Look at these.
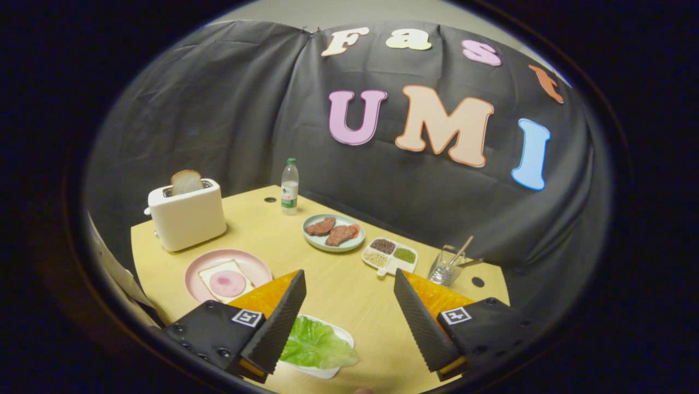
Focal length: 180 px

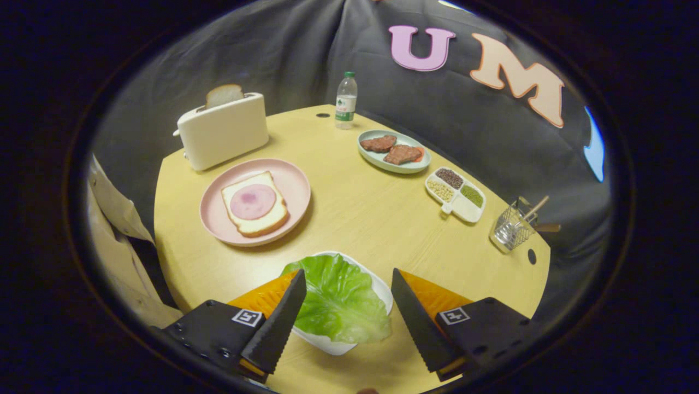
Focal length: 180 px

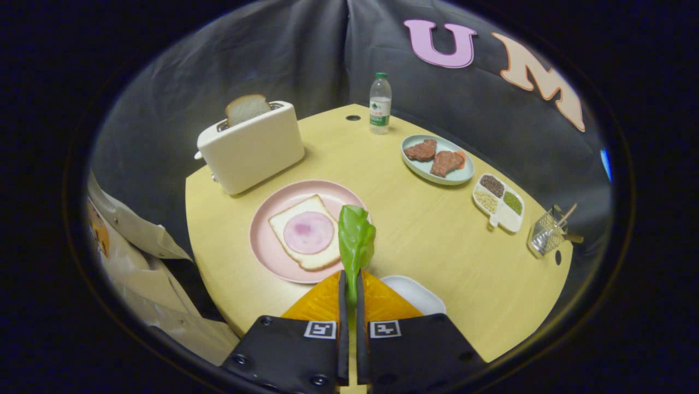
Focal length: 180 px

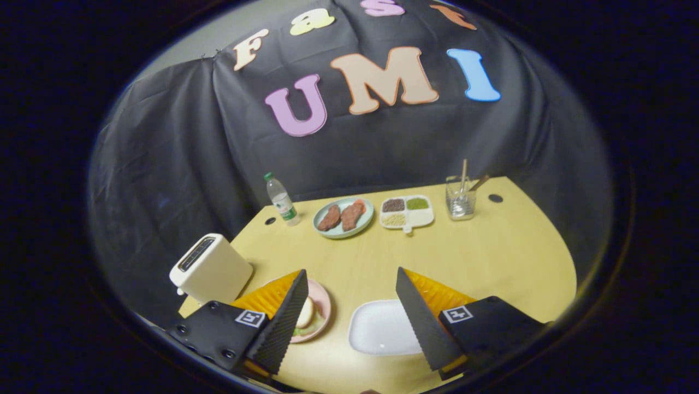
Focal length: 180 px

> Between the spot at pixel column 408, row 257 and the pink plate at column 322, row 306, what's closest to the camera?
It looks like the pink plate at column 322, row 306 is nearer.
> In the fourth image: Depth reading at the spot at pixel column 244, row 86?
Approximately 57.0 cm.
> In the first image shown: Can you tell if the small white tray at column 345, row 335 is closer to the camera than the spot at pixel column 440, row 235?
Yes
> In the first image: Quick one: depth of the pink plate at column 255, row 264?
I'd estimate 35.9 cm.
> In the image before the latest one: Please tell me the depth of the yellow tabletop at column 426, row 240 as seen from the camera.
30.7 cm.
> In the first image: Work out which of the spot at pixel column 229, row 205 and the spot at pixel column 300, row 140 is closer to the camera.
I'd say the spot at pixel column 229, row 205.
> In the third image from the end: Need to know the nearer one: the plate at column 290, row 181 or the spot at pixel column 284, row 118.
The closer one is the plate at column 290, row 181.
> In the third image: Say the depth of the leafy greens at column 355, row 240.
Depth: 14.9 cm.
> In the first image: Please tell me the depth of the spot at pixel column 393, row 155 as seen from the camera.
Looks like 65.8 cm.
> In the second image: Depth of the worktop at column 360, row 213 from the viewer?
Roughly 33.5 cm.
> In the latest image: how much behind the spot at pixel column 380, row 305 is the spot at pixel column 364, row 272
Around 9.5 cm deeper.
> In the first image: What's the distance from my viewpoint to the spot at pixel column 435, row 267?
Roughly 41.6 cm from the viewpoint.
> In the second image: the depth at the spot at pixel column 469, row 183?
The camera is 41.4 cm from the spot at pixel column 469, row 183.
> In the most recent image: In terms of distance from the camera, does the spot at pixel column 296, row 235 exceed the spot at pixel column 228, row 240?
No
